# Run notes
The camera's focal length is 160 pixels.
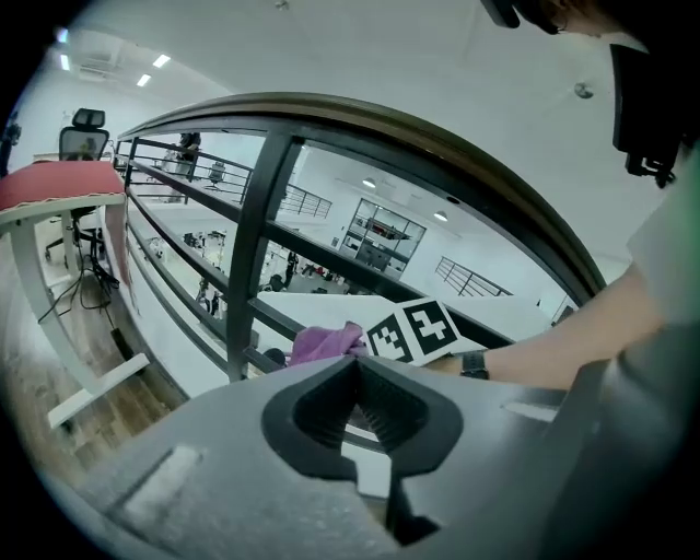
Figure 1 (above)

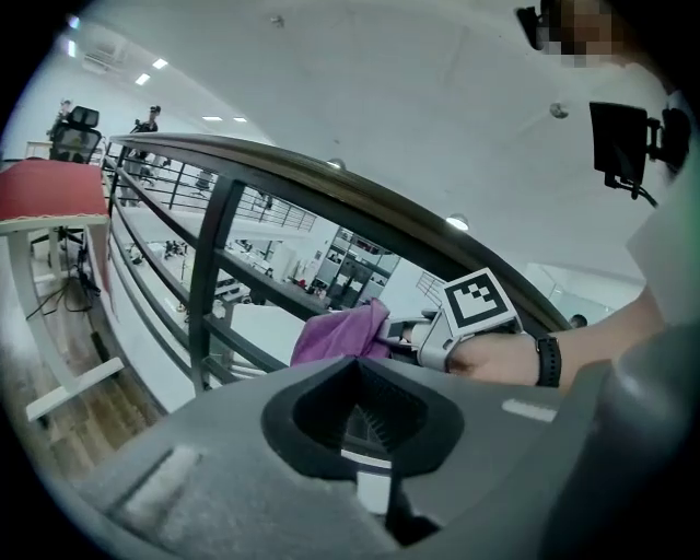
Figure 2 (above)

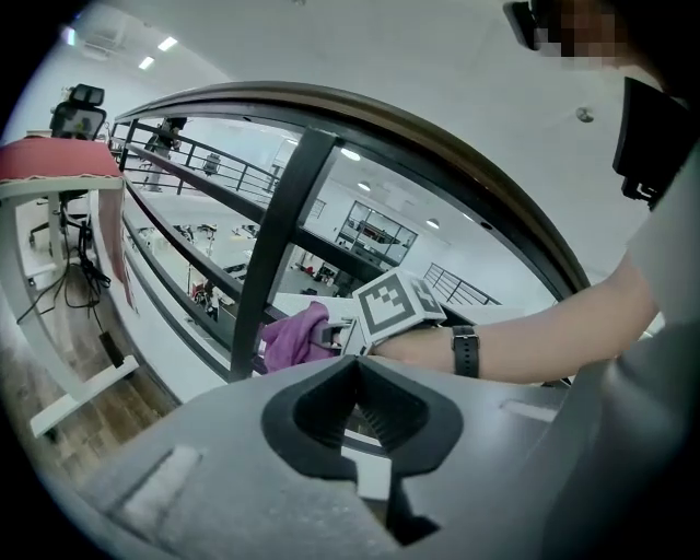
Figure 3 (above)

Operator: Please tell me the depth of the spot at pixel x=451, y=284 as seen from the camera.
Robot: The spot at pixel x=451, y=284 sits 4.75 meters from the camera.
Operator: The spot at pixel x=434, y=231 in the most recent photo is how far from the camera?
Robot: The distance between the lens and the spot at pixel x=434, y=231 in the most recent photo is 6.70 meters.
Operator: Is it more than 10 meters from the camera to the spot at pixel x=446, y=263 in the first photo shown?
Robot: no
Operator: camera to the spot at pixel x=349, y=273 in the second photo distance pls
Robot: The z-distance from the camera to the spot at pixel x=349, y=273 in the second photo is 7.91 meters.
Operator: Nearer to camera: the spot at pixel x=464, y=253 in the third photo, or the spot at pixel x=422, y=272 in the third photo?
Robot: Looking at the spot at pixel x=464, y=253 in the third photo and the spot at pixel x=422, y=272 in the third photo, what sits nearer the lens is the spot at pixel x=464, y=253 in the third photo.
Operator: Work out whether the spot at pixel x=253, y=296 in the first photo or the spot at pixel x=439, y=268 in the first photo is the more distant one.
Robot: Seen from the camera, of the spot at pixel x=253, y=296 in the first photo and the spot at pixel x=439, y=268 in the first photo the further one is the spot at pixel x=439, y=268 in the first photo.
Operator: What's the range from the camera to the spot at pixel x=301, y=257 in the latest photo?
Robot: The distance between the lens and the spot at pixel x=301, y=257 in the latest photo is 7.81 meters.
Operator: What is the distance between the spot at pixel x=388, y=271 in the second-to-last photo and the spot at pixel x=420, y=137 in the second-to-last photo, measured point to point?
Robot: The 3D distance between the spot at pixel x=388, y=271 in the second-to-last photo and the spot at pixel x=420, y=137 in the second-to-last photo comes to 5.74 meters.
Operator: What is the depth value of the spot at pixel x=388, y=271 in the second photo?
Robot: The z-distance from the camera to the spot at pixel x=388, y=271 in the second photo is 7.72 meters.
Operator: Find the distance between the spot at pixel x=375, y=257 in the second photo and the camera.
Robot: In camera coordinates, the spot at pixel x=375, y=257 in the second photo has a depth of 7.70 meters.
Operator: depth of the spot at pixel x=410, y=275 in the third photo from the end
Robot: The spot at pixel x=410, y=275 in the third photo from the end lies at roughly 7.34 meters from the camera.
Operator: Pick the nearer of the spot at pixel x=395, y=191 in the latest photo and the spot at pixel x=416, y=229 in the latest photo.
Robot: Comparing the spot at pixel x=395, y=191 in the latest photo and the spot at pixel x=416, y=229 in the latest photo, the smaller distance from the camera belongs to the spot at pixel x=395, y=191 in the latest photo.
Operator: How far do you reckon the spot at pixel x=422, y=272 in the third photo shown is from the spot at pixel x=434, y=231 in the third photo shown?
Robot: Measured in 3D, the distance from the spot at pixel x=422, y=272 in the third photo shown to the spot at pixel x=434, y=231 in the third photo shown is 1.95 meters.
